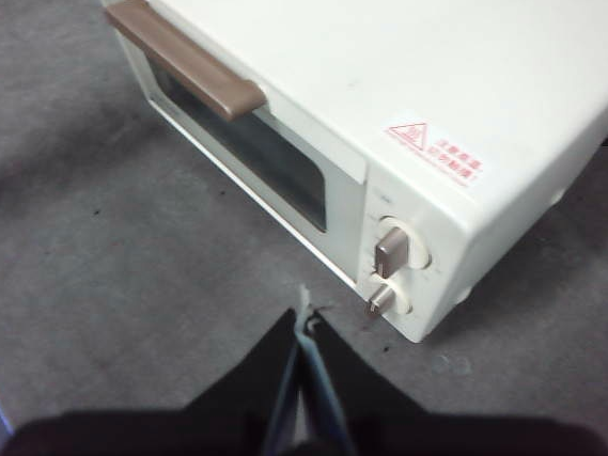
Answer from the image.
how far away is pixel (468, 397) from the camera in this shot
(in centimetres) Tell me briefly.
From the viewpoint of this photo, pixel (468, 397) is 37.3 cm away.
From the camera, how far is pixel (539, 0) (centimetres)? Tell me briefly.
The distance from the camera to pixel (539, 0) is 28.7 cm.
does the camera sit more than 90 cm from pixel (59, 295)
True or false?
False
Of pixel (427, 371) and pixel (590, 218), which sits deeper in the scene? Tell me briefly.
Comparing pixel (590, 218) and pixel (427, 371), the more distant object is pixel (590, 218).
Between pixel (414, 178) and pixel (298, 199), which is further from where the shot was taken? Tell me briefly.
Of the two, pixel (298, 199) and pixel (414, 178), the farther is pixel (298, 199).
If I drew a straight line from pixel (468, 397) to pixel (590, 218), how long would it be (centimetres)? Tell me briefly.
From pixel (468, 397) to pixel (590, 218) it is 20.9 cm.
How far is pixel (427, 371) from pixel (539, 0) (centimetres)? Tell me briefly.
The segment joining pixel (427, 371) and pixel (539, 0) has a length of 27.1 cm.
